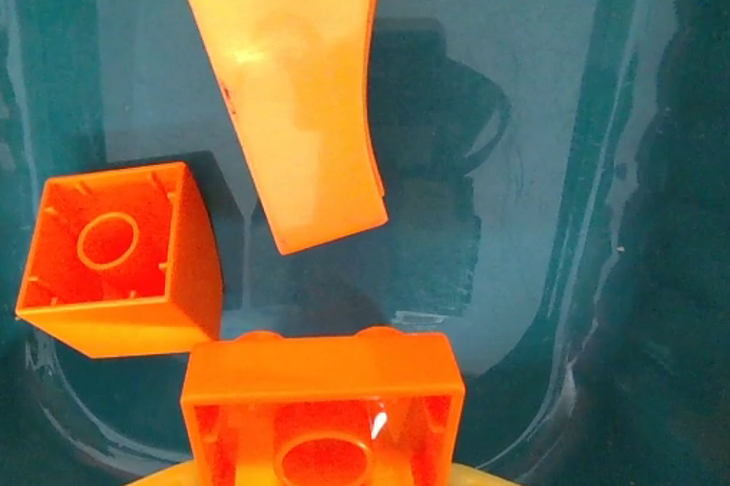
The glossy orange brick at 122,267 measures 3.9 centimeters across.
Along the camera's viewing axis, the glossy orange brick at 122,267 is 11.0 centimeters out.
